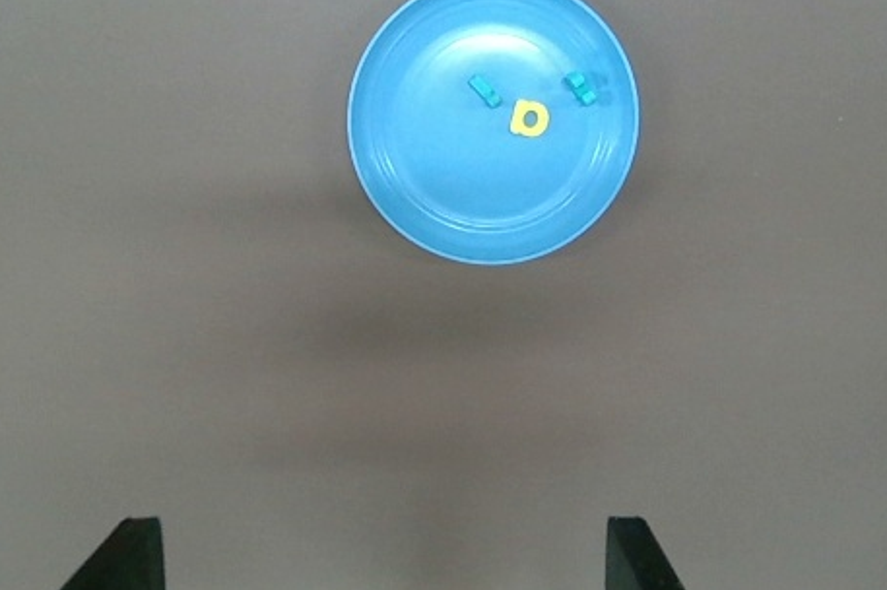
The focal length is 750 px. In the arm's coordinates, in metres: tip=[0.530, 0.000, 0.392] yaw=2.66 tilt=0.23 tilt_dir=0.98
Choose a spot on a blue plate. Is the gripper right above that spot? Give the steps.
Blue plate: pixel (441, 183)
Going straight down, the gripper lands at: (432, 165)
Offset right in the image ≈ 0.006 m
Offset up in the image ≈ -0.014 m
Image right, in the arm's axes = (cos(yaw), sin(yaw)) = (cos(2.66), sin(2.66)) = (-0.886, 0.463)
Image up, in the arm's axes = (-sin(yaw), cos(yaw)) = (-0.463, -0.886)
Move = offset right · image right + offset up · image up = 0.006 · (-0.886, 0.463) + (-0.014) · (-0.463, -0.886) = (0.001, 0.015) m
Goal = tip + move = (0.530, 0.000) + (0.001, 0.015) = (0.531, 0.015) m
Length of the move = √(0.001² + 0.015²) = 0.015 m
Lined up (within 0.02 m)? 0.015 < 0.02, so yes
